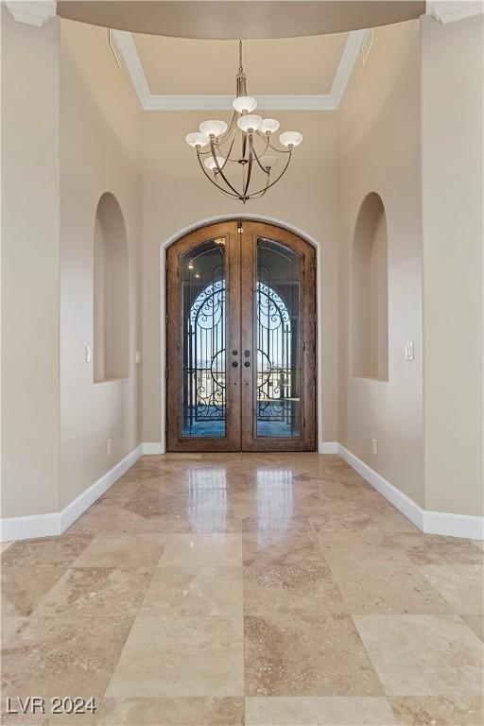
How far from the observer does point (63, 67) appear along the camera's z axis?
9.83ft

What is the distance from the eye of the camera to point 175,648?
5.56ft

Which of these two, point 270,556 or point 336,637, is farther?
point 270,556

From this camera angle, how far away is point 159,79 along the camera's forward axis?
15.8 ft

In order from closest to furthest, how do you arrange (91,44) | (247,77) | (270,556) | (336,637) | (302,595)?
1. (336,637)
2. (302,595)
3. (270,556)
4. (91,44)
5. (247,77)

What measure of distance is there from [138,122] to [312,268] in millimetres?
2484

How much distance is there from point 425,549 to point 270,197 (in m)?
4.01

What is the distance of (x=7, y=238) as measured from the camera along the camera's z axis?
9.07 ft

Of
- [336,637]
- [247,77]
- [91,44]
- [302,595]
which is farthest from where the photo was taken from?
[247,77]

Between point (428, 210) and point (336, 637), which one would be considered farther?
point (428, 210)

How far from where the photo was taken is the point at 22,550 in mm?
2604

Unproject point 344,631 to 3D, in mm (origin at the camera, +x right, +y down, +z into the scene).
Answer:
(395, 1036, 1800)

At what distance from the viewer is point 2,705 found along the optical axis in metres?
1.42

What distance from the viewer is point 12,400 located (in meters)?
2.80

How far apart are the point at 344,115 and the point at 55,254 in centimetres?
362

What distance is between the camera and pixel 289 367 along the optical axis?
5.38 metres

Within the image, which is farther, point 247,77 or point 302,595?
point 247,77

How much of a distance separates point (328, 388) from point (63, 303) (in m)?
3.21

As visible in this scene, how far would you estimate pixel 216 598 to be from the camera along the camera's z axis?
2.05 metres

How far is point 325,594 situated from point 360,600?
154 millimetres

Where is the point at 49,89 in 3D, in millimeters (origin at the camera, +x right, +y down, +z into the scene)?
(-1179, -1677, 2863)

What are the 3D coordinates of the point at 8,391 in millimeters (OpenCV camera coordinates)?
(-1394, 172, 2795)

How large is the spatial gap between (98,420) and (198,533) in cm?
137
